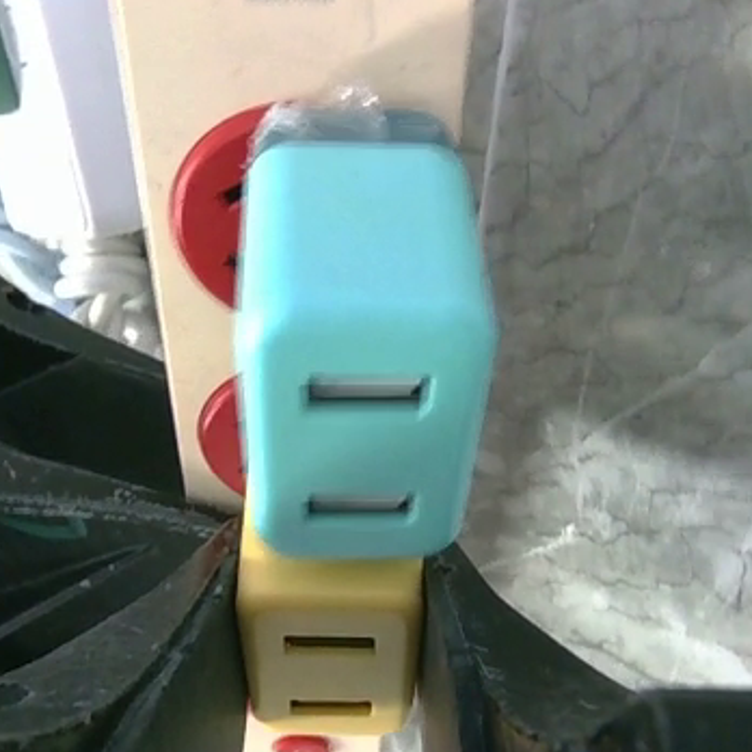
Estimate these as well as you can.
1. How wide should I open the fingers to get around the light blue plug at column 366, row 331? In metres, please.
0.026 metres
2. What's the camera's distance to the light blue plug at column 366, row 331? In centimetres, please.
8.4 centimetres
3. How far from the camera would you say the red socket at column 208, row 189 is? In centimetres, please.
12.0 centimetres
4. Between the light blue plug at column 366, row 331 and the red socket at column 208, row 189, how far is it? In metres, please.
0.048 metres
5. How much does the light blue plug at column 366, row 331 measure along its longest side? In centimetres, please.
5.0 centimetres
